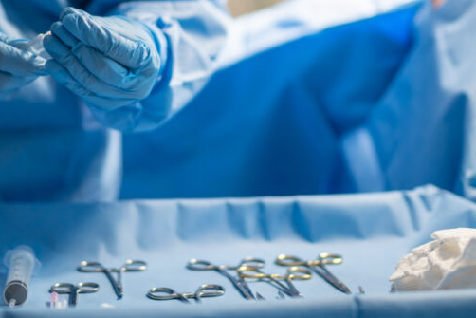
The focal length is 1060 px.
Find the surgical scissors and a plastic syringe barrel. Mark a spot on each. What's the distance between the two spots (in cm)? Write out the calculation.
Surgical scissors: at (185, 295), depth: about 94.4 cm
Plastic syringe barrel: at (18, 273), depth: about 98.2 cm
Gap across the image: about 15.4 cm
Depth gap = 98.2 - 94.4 = 3.8 cm
Distance = sqrt(gap across the image^2 + depth gap^2) = sqrt(15.4^2 + 3.8^2) = 15.9 cm
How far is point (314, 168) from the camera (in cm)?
156.5
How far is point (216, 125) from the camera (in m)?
1.54
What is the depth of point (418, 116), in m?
1.43
